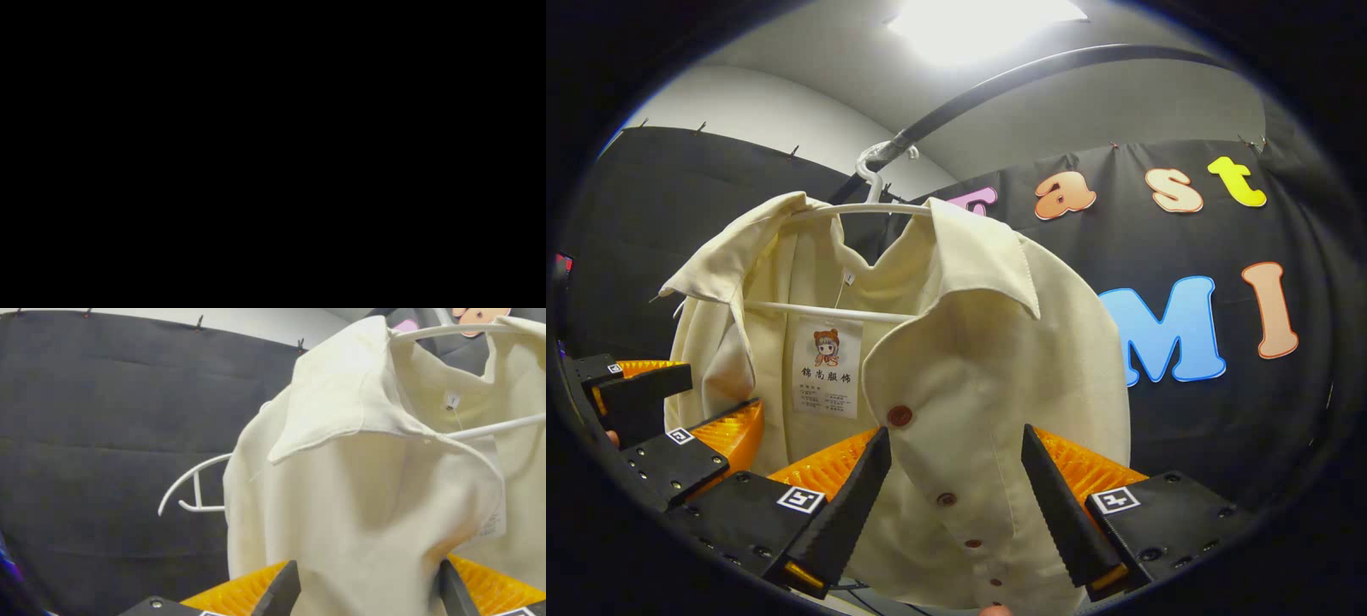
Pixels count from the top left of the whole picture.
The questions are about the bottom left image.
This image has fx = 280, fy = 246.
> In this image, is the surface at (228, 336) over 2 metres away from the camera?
No.
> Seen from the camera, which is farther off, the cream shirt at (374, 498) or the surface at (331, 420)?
The cream shirt at (374, 498).
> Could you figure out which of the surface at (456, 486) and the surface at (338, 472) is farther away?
The surface at (338, 472).
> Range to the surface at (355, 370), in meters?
~0.125 metres.
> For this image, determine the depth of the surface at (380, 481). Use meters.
~0.142 metres.
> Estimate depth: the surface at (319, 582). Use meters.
~0.153 metres.
